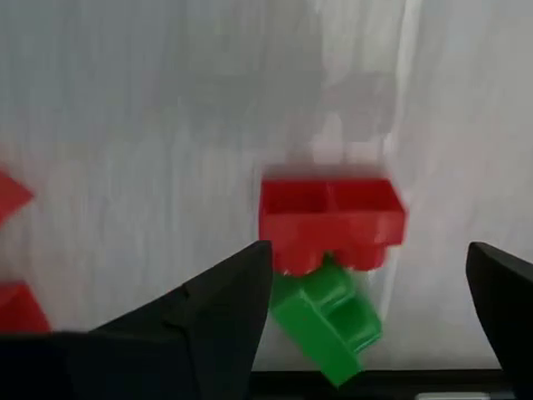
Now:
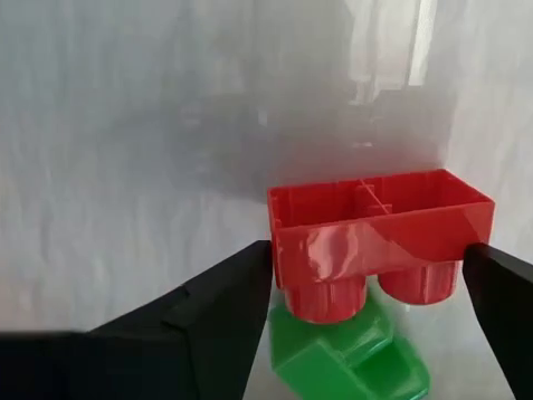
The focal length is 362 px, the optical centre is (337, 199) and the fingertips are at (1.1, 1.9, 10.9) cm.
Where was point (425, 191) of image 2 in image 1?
[369, 193]
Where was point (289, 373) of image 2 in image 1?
[282, 317]
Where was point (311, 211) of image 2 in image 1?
[291, 199]
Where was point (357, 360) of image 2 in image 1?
[328, 310]
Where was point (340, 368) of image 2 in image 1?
[317, 315]
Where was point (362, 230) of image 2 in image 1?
[320, 222]
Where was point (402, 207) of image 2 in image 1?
[350, 206]
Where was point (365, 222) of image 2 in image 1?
[322, 217]
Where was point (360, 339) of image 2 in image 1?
[330, 294]
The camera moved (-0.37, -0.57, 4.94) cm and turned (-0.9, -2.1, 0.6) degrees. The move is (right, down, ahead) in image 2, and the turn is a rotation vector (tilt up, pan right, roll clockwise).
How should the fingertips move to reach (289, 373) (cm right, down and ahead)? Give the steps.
Match in image 1: (282, 317)
Lens distortion: small
Corrected for the turn = (282, 317) rotated by (0.9, 2.1, -0.6) degrees = (297, 311)
Parallax in y = 311 - 373 = -62 px
Pixels from centre = 311 - 199 = 112 px
Depth = (focal length * move down - pixels from centre * move ahead) / parallax = (362 * (-0.57) - 112 * 4.94) / (-62) = (-206.34 - 553.28) / (-62) = -759.62 / (-62) = 12.3 cm
Right of the camera = (x - centre x) * depth / focal length = (289 - 337) * 12.3 / 362 = -1.6 cm
Down from the camera = (y - centre y) * depth / focal length = (373 - 199) * 12.3 / 362 = 5.9 cm
Offset = (right, down, depth) - fingertips = (-1.6, 5.9, 12.3) - (1.1, 1.9, 10.9) = (-2.7, 4.0, 1.4) cm
Between the fingers? no
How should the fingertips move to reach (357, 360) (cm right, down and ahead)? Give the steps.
Match in image 1: (328, 310)
Lens distortion: small
Corrected for the turn = (328, 310) rotated by (0.9, 2.1, -0.6) degrees = (342, 304)
Parallax in y = 304 - 360 = -56 px
Pixels from centre = 304 - 199 = 105 px
Depth = (focal length * move down - pixels from centre * move ahead) / parallax = (362 * (-0.57) - 105 * 4.94) / (-56) = (-206.34 - 518.7) / (-56) = -725.04 / (-56) = 12.9 cm
Right of the camera = (x - centre x) * depth / focal length = (357 - 337) * 12.9 / 362 = 0.7 cm
Down from the camera = (y - centre y) * depth / focal length = (360 - 199) * 12.9 / 362 = 5.7 cm
Offset = (right, down, depth) - fingertips = (0.7, 5.7, 12.9) - (1.1, 1.9, 10.9) = (-0.4, 3.8, 2.0) cm
Between the fingers? no
